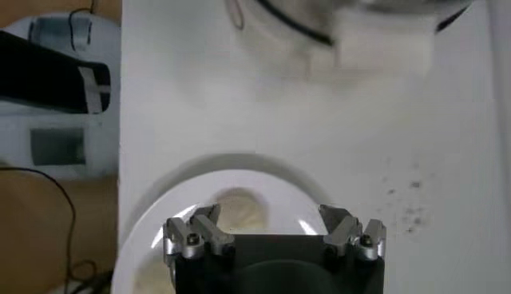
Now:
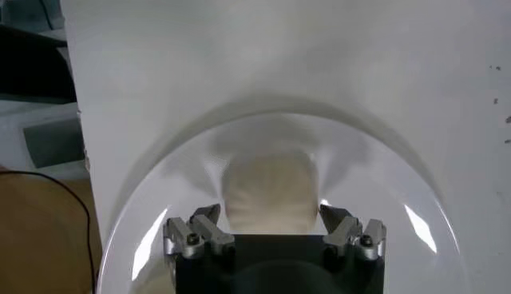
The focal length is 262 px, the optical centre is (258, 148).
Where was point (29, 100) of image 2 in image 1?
[45, 108]
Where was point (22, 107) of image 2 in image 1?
[34, 111]
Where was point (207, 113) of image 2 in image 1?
[206, 160]
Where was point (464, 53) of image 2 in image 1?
[369, 146]
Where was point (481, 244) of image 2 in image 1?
hidden
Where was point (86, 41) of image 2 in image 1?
[133, 101]
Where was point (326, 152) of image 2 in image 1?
[277, 197]
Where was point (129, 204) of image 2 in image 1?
[147, 213]
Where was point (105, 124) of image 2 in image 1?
[136, 157]
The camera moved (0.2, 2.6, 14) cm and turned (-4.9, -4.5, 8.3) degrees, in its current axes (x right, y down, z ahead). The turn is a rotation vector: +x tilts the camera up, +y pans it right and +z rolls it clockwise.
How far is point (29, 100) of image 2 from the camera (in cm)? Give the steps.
Same point in image 1: (45, 108)
Lens distortion: small
With the camera's turn undone = (45, 108) rotated by (4.9, 4.5, -8.3) degrees = (70, 116)
Parallax in x = 70 − 29 = 41 px
Pixels from centre = 70 − 258 = -188 px
Depth = (focal length × move right − pixels from centre × move ahead) / parallax = (262 × 0.2 − (-188) × 14) / 41 = (52.4 − (-2632)) / 41 = 2684.4 / 41 = 65.5 cm
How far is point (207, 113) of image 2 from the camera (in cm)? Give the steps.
Same point in image 1: (206, 160)
Lens distortion: small
With the camera's turn undone = (206, 160) rotated by (4.9, 4.5, -8.3) degrees = (228, 143)
Parallax in y = 143 − 113 = 30 px
Pixels from centre = 143 − 148 = -5 px
Depth = (focal length × move down − pixels from centre × move ahead) / parallax = (262 × 2.6 − (-5) × 14) / 30 = (681.2 − (-70)) / 30 = 751.2 / 30 = 25.0 cm
